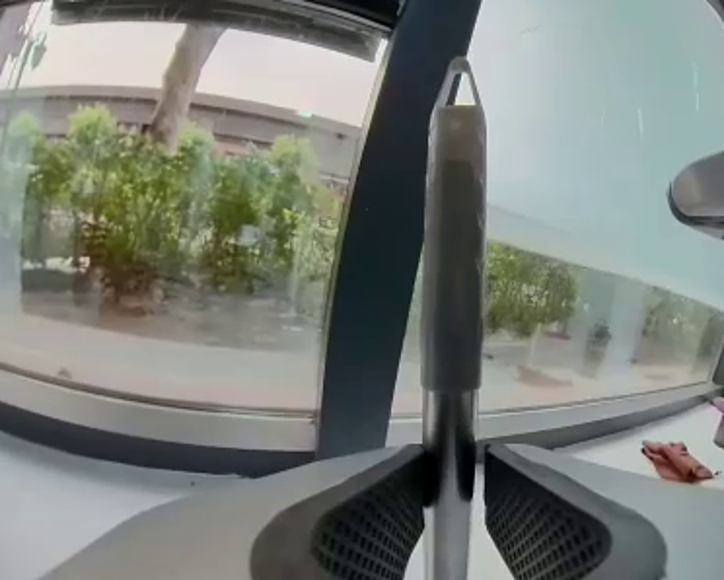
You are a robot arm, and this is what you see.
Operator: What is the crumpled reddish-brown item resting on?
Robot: It is resting on a white surface beside the window.
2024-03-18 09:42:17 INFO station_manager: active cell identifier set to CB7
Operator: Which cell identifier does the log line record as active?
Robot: CB7
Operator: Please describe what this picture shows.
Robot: The picture shows a gripper holding an upright grey-handled object with a loop at its top, in front of windows that look out onto green shrubs and a tree trunk.
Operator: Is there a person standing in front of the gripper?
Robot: No, no person is visible in front of the gripper.
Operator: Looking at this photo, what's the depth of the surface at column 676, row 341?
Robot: Depth: 551 millimetres.
